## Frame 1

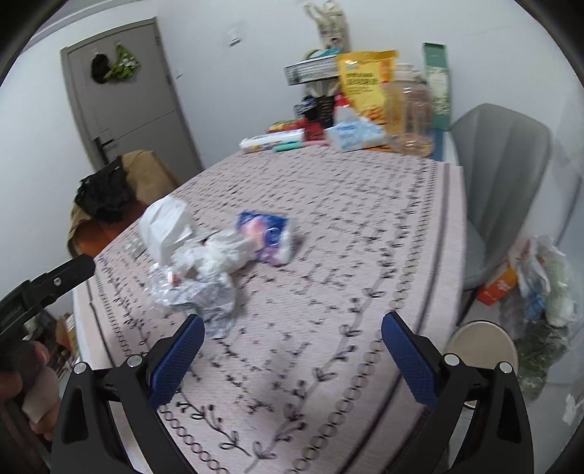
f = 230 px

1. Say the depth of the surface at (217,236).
0.241 m or so.
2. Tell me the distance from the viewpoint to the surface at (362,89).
Roughly 0.532 m.
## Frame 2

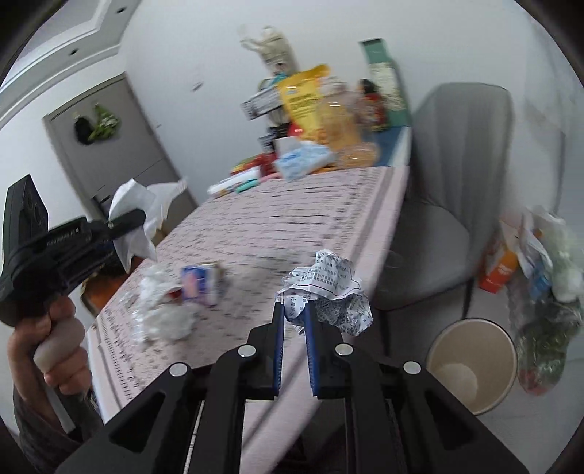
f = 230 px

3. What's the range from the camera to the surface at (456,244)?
Looks like 0.554 m.
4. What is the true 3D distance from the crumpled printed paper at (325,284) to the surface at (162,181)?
2.082 m or so.
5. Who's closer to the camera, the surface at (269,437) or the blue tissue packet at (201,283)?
The surface at (269,437) is closer to the camera.
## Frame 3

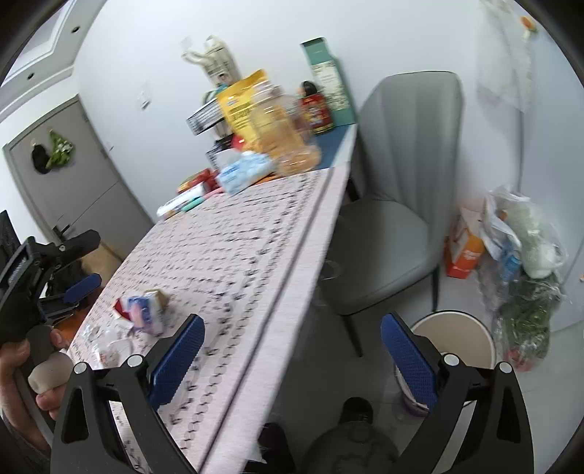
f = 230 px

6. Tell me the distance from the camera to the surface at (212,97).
Estimated at 0.737 m.
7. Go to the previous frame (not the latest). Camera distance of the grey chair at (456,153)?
Roughly 0.527 m from the viewpoint.
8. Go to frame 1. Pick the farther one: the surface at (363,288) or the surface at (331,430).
I'd go with the surface at (363,288).
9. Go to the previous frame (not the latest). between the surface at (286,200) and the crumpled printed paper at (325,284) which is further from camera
The surface at (286,200) is deeper.
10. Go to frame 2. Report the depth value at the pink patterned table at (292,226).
Somewhere near 0.394 m.
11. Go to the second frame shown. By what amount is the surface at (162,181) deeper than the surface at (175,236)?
My estimate is 1.075 m.
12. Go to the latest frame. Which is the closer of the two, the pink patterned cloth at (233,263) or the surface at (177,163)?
The nearer one is the pink patterned cloth at (233,263).
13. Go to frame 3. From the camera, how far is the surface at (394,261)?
Somewhere near 0.577 m.
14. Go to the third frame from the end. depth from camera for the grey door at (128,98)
1.065 m or so.
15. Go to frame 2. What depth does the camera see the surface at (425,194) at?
It's 0.744 m away.
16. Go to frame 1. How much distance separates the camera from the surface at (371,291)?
That's 0.213 m.
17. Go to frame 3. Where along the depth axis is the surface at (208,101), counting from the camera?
Somewhere near 0.728 m.
